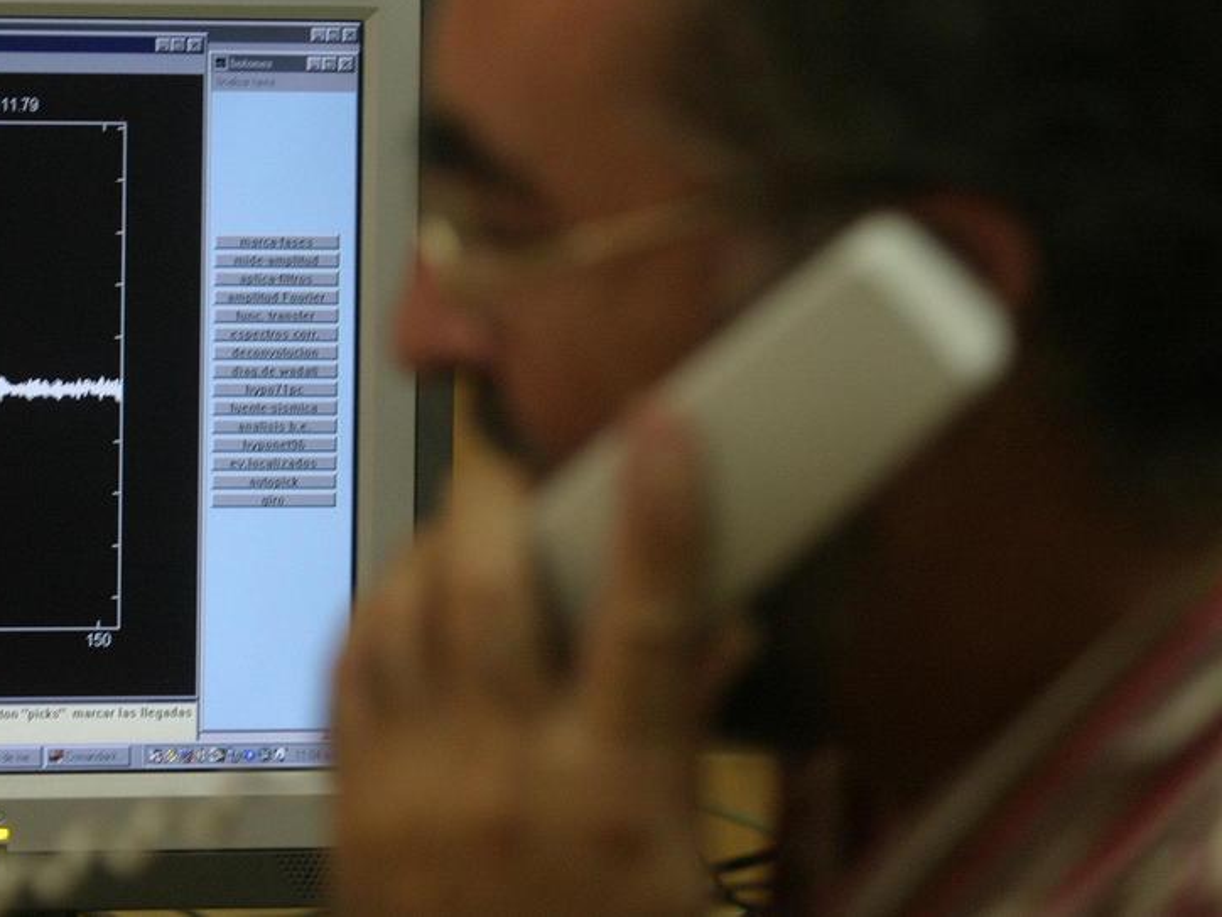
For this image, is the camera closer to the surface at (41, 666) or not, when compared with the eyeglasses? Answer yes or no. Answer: no
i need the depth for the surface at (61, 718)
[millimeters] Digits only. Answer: 1160
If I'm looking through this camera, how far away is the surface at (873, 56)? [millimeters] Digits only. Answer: 817
